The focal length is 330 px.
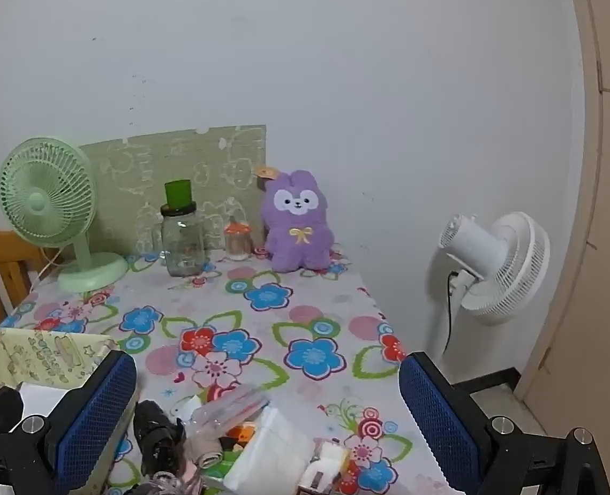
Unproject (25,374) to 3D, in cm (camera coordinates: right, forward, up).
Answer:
(-35.8, 28.8, -16.4)

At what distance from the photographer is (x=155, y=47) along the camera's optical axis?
0.57m

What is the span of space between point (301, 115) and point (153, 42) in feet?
1.24

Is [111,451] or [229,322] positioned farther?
[229,322]

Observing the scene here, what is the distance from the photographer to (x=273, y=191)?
26.97 inches

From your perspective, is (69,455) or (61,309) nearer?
(69,455)

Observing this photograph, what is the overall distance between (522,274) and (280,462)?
0.62 m

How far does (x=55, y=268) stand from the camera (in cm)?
65.2

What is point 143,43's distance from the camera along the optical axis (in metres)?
0.56

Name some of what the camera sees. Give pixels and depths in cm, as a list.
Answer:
- white cloth (275, 463): 21.8 cm

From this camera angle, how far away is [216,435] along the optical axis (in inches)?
10.11

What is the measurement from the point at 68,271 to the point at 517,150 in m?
1.24

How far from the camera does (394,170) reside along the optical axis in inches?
30.46

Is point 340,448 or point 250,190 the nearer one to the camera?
point 340,448

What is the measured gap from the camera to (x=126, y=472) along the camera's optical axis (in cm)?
23.2

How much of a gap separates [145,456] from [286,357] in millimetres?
232

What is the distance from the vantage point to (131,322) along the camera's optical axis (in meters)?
0.47

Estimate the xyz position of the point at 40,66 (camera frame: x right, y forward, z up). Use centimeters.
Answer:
(-61.7, 51.0, 45.7)
